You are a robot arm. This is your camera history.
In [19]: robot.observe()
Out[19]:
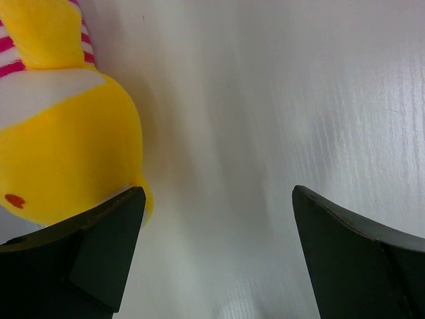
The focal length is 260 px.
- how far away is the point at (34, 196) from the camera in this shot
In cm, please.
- Its depth is about 13.3 cm.
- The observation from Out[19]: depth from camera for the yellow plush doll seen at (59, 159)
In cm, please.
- About 12.8 cm.
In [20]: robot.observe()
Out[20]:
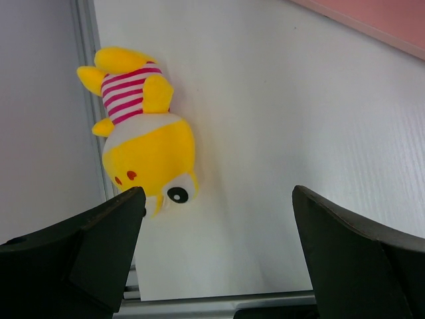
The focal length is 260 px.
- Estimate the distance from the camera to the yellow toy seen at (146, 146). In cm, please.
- It's 26.4 cm away.
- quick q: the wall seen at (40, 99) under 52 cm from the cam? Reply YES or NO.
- YES
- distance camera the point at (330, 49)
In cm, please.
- I'd say 29.2 cm.
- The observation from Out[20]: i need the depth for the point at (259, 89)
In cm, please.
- The point at (259, 89) sits about 31.3 cm away.
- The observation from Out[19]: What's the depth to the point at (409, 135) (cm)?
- Estimated at 16.1 cm.
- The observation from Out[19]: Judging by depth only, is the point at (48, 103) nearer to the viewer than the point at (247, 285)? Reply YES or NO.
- YES
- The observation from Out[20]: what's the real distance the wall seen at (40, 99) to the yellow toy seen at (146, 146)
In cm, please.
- Just about 20.7 cm.
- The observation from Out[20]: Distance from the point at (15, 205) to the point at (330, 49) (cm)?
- Straight line: 40.5 cm.
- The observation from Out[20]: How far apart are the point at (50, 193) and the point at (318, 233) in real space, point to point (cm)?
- About 35.3 cm, straight-line.
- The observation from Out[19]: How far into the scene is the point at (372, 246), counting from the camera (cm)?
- 7.2 cm or so.
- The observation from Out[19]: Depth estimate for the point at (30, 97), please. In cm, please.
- 12.6 cm from the camera.
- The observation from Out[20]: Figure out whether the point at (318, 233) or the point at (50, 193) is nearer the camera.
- It looks like the point at (318, 233) is nearer.
